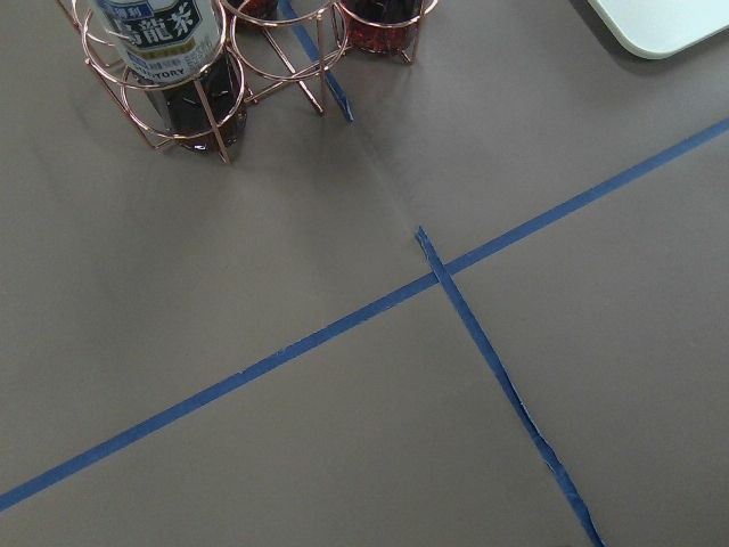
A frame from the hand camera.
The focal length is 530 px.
What distance is the point at (x=171, y=138) from the camera at? Answer in a sentence.
Its depth is about 39.2 centimeters.
depth of the point at (x=643, y=481)
Tell me briefly.
About 36.9 centimeters from the camera.
Which one is more distant from the lens: the point at (x=101, y=381) or the point at (x=352, y=75)? Answer in a sentence.
The point at (x=352, y=75) is further.
what is distance between the point at (x=373, y=81) and the point at (x=352, y=75)
Tell me briefly.
Approximately 1.8 centimeters.
How far is the point at (x=373, y=81) from where the picture was taken? Tell me briefly.
Maybe 44.3 centimeters.
